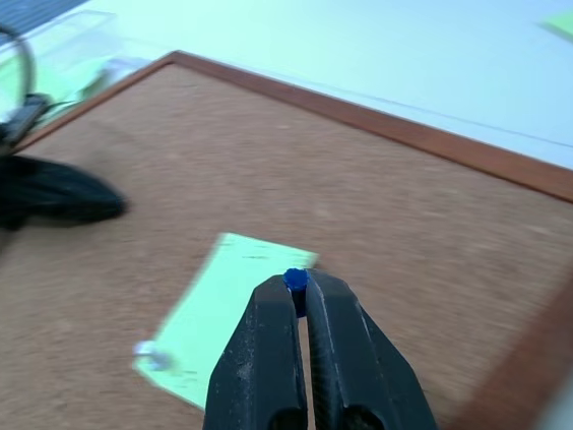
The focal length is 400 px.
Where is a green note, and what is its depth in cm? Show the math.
Position in the image: (195, 332)
Opposite edges: (162, 387), (271, 243)
Span in the image = √((271 - 162)² + (387 - 243)²) = 181 px
Real span ≈ 7.9 cm
Depth = focal length · real span / span in the image = 400 · 7.9 / 181 = 17.5 cm
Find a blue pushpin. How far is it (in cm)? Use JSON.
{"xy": [295, 279], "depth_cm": 9.7}
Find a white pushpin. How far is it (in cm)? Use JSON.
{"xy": [145, 350], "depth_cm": 16.7}
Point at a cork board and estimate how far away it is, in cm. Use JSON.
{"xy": [455, 254], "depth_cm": 16.6}
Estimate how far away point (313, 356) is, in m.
0.080
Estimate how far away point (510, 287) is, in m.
0.150
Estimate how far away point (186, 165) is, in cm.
25.4
